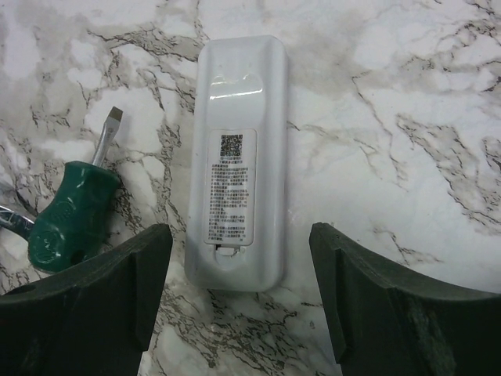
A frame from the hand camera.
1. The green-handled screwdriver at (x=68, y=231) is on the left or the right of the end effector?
Left!
